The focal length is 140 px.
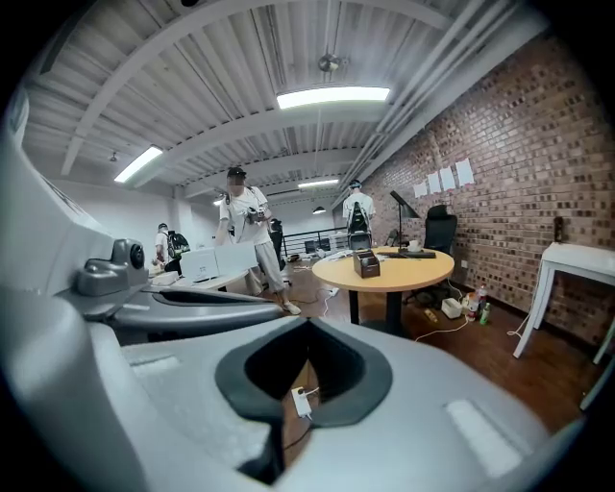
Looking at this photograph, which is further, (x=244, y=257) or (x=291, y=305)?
(x=291, y=305)

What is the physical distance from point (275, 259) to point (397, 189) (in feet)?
9.332

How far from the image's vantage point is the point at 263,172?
3409mm

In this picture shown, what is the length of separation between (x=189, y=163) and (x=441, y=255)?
4570 mm

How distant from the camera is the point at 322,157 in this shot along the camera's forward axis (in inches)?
133.09

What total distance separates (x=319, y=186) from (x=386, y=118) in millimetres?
3382

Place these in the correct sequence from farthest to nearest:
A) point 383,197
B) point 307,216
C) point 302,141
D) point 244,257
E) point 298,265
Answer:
point 307,216
point 298,265
point 383,197
point 302,141
point 244,257

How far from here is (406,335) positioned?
1060 millimetres

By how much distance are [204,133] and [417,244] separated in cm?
340.9

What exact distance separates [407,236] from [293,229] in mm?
3679

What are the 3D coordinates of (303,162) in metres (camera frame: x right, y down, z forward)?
(-0.152, -2.061, 3.385)

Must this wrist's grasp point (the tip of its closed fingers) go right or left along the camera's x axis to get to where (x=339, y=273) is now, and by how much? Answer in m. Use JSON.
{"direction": "right", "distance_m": 0.193}

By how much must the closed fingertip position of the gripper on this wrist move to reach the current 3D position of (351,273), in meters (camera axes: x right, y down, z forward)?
(0.254, 0.117, 0.720)

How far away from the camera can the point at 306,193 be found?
5.006 meters

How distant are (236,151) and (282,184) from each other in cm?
229.8

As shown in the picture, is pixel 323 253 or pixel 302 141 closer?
pixel 302 141

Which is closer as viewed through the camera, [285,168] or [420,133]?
[420,133]

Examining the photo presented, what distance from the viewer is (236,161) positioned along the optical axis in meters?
3.164

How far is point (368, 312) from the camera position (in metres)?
1.612

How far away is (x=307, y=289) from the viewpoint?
2.616 meters

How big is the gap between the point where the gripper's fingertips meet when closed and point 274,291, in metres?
1.878

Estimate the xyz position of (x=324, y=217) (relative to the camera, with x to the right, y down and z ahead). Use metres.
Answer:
(0.546, -0.971, 5.175)

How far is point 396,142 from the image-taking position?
7.598 feet

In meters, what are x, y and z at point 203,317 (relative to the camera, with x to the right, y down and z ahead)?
(-0.058, 0.040, 0.065)

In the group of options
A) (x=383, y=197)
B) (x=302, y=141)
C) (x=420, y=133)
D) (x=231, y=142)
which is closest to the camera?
(x=420, y=133)

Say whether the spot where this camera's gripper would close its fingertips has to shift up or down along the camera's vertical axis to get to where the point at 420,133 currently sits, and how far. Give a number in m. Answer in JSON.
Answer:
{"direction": "up", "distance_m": 1.850}

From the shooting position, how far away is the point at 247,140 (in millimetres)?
2440
